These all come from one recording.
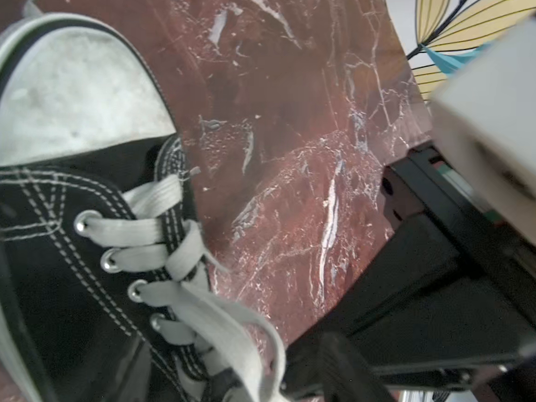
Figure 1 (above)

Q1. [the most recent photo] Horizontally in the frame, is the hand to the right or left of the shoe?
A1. right

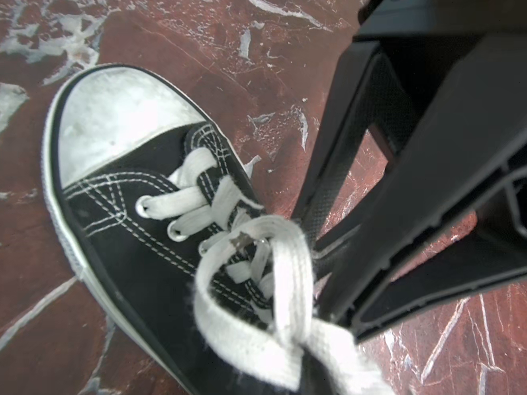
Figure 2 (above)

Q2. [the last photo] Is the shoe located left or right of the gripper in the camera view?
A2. left

